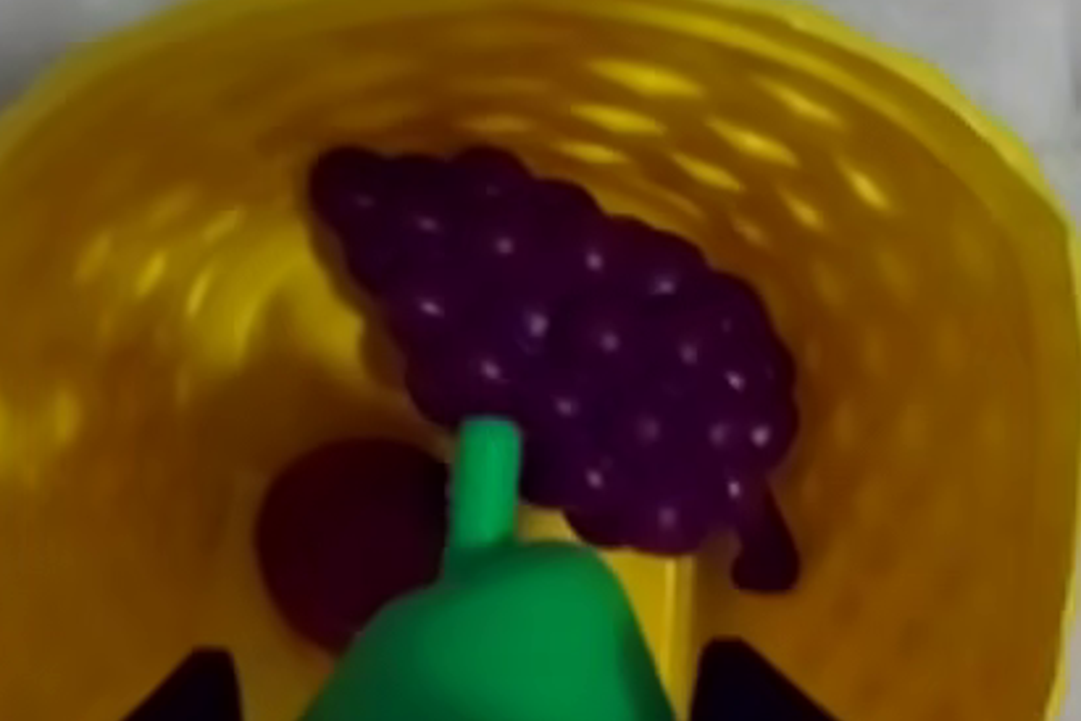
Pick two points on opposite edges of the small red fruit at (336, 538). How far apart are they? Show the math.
Actual span ≈ 4.8 cm
Endpoints: (269, 593), (435, 460)
Apparent span = √((435 - 269)² + (593 - 460)²) = 213 px
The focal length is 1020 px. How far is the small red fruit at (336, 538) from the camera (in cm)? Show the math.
Depth = focal length × actual span / apparent span = 1020 × 4.8 / 213 = 23.0 cm
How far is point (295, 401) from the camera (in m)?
0.23
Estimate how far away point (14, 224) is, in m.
0.16
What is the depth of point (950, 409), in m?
0.17
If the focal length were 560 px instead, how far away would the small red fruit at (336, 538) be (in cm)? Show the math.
Depth = focal length × actual span / apparent span = 560 × 4.8 / 213 = 12.6 cm
